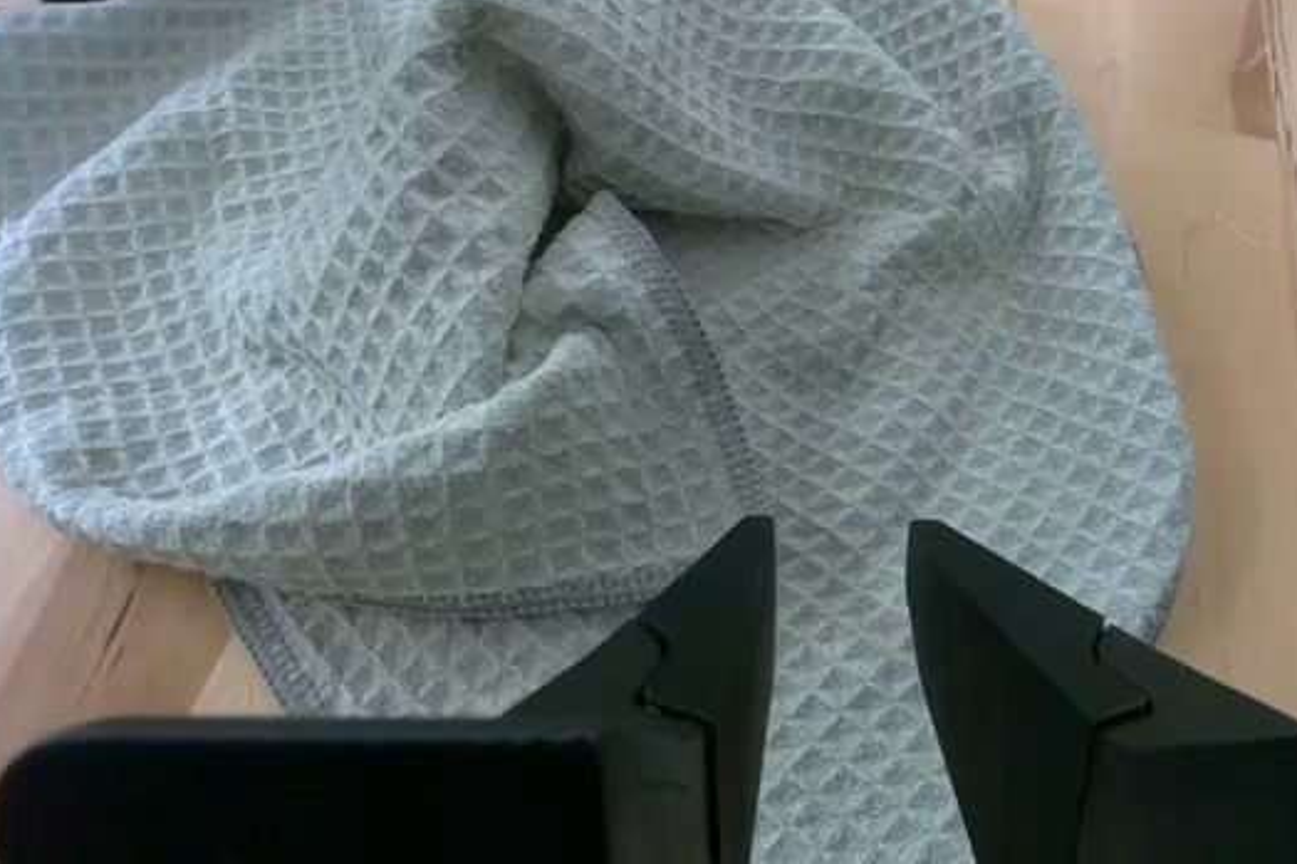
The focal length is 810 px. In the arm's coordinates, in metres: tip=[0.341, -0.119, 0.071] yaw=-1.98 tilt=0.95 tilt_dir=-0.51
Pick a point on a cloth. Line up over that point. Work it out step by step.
Cloth: pixel (587, 295)
Going straight down, the gripper lands at: (782, 686)
Offset right in the picture ≈ -0.043 m
Offset up in the picture ≈ 0.061 m
Picture right, in the arm's axes = (cos(yaw), sin(yaw)) = (cos(-1.98), sin(-1.98)) = (-0.398, -0.917)
Picture up, in the arm's axes = (-sin(yaw), cos(yaw)) = (0.917, -0.398)
Move = offset right × picture right + offset up × picture up = -0.043 × (-0.398, -0.917) + 0.061 × (0.917, -0.398) = (0.073, 0.015) m
Target = tip + move = (0.341, -0.119) + (0.073, 0.015) = (0.414, -0.104) m
Distance to move = √(0.073² + 0.015²) = 0.075 m
Lined up already (within 0.02 m)? 0.075 ≥ 0.02, so no
